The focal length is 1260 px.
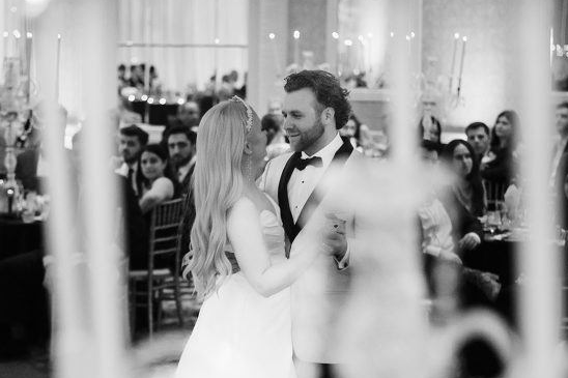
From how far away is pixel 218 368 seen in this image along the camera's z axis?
3338 millimetres

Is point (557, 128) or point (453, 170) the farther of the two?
point (557, 128)

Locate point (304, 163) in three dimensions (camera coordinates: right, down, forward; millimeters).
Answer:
(56, -72, 3523)

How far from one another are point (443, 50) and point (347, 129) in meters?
3.58

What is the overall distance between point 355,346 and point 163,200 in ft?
20.7

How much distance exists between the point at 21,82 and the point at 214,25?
639cm

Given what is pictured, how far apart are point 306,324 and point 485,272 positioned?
3.06 m

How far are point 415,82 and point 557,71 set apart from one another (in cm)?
321

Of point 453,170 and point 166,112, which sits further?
point 166,112

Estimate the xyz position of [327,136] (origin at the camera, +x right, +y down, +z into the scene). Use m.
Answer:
(0.12, -0.15, 3.49)

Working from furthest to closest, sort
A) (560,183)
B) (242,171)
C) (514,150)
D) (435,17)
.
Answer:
(435,17) → (514,150) → (560,183) → (242,171)

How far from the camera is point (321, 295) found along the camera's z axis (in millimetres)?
3466

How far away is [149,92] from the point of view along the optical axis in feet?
48.2

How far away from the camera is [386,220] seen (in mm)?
1105

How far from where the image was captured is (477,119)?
13562mm

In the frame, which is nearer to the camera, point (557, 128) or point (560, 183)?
point (560, 183)

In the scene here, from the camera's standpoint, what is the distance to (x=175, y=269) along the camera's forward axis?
748cm

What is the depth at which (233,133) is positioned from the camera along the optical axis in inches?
119

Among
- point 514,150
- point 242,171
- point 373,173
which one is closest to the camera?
point 373,173

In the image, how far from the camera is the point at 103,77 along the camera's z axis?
1053 millimetres

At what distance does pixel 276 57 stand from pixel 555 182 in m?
7.26

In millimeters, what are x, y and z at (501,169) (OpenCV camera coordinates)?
(1550, -140, 9047)

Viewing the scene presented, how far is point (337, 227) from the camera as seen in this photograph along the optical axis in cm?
232
